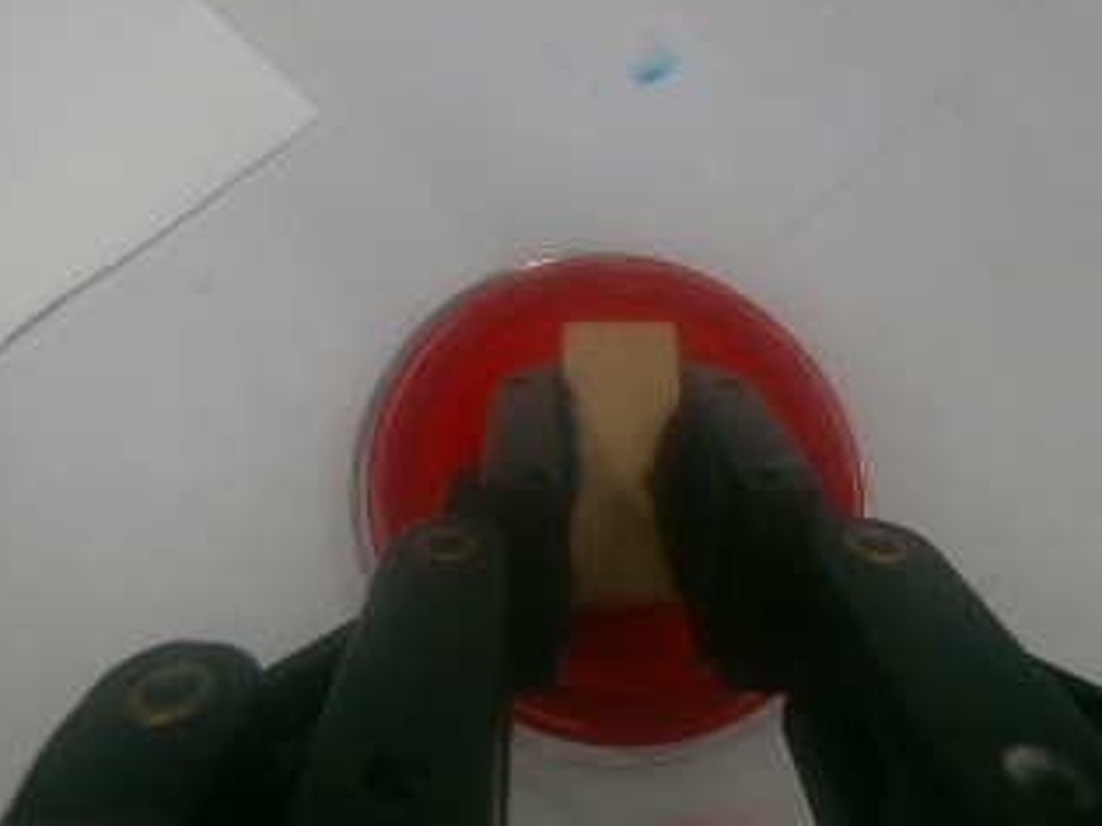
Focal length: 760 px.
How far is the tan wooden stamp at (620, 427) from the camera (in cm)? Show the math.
True span: about 3.7 cm
Endpoints: (620, 323), (620, 607)
Span in the image = 607 - 323 = 284 px
Distance from the camera = focal length * true span / span in the image = 760 * 3.7 / 284 = 9.9 cm
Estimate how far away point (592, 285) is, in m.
0.127
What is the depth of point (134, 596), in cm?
11.8
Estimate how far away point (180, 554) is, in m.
0.120
